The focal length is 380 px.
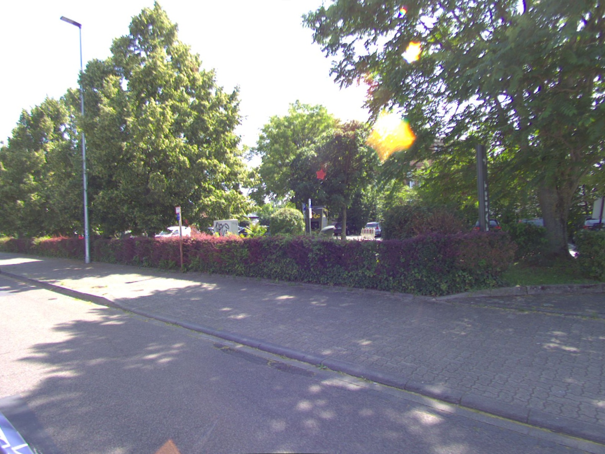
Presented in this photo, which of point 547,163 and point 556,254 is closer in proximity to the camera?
point 547,163

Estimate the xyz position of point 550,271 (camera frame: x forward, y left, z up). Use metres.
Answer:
(9.06, -5.79, -1.02)

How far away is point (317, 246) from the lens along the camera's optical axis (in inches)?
338

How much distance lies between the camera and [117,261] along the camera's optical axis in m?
14.8

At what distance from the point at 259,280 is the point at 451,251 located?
471 centimetres

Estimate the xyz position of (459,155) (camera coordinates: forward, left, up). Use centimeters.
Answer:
(1305, -534, 237)

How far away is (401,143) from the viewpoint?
1126cm

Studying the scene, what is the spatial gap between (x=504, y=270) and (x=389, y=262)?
2.04 m

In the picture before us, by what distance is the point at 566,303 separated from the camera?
19.9 feet

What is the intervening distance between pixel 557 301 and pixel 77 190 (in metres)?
18.0

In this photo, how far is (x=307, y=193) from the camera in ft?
77.6

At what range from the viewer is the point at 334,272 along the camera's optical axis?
27.1 feet

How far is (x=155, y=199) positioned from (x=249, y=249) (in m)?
7.72

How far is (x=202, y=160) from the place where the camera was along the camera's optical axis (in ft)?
46.8

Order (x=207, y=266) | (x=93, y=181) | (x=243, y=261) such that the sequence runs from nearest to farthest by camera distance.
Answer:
1. (x=243, y=261)
2. (x=207, y=266)
3. (x=93, y=181)

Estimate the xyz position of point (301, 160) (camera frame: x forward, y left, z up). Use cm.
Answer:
(2443, 9, 420)

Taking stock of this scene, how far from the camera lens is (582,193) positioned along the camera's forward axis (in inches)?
420

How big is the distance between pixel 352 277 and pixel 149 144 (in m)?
9.23

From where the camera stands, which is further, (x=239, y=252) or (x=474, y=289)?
(x=239, y=252)

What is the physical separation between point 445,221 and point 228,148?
1127cm

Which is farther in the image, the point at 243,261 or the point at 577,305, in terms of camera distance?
the point at 243,261

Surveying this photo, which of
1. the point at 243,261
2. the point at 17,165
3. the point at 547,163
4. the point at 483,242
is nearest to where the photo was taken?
the point at 483,242

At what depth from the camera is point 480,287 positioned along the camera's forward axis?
6983 mm
